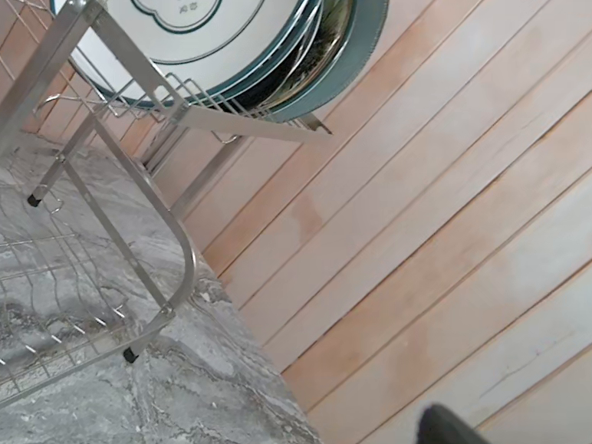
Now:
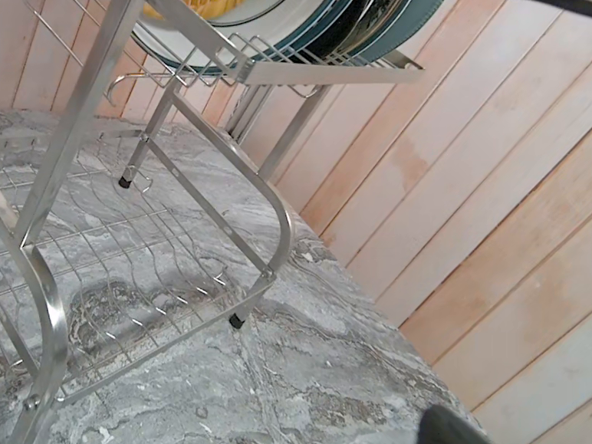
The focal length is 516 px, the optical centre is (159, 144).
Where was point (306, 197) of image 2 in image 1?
[209, 238]
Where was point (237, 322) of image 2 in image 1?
[130, 356]
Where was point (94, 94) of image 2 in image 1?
[22, 110]
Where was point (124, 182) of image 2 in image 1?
[33, 200]
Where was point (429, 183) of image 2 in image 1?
[323, 239]
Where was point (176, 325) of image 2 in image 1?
[70, 355]
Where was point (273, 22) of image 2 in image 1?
[208, 68]
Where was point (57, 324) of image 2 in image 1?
out of view
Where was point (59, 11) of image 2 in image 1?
out of view
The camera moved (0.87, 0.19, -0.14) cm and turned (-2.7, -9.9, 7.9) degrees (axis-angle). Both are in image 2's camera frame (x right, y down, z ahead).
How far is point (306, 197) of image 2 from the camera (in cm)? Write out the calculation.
In image 1: (209, 238)
Lens distortion: small, but non-square pixels can throw off triangulation
Estimated depth ≈ 96.6 cm
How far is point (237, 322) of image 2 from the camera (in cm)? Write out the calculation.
In image 1: (130, 356)
Lens distortion: small, but non-square pixels can throw off triangulation
Estimated depth ≈ 59.9 cm
